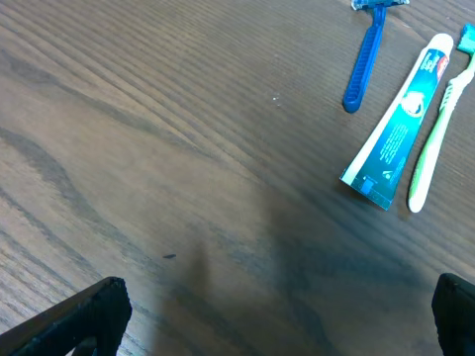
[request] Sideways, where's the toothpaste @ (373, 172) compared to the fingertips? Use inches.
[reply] 2.3 inches right
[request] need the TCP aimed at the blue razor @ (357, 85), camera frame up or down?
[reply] up
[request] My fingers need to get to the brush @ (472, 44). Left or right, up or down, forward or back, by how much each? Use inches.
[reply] 6.2 inches right, 2.2 inches up and 8.0 inches forward
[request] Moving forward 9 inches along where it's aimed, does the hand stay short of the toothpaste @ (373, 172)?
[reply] no
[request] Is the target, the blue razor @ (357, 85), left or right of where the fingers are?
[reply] right
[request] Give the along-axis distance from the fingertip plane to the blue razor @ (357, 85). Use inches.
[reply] about 6.2 inches
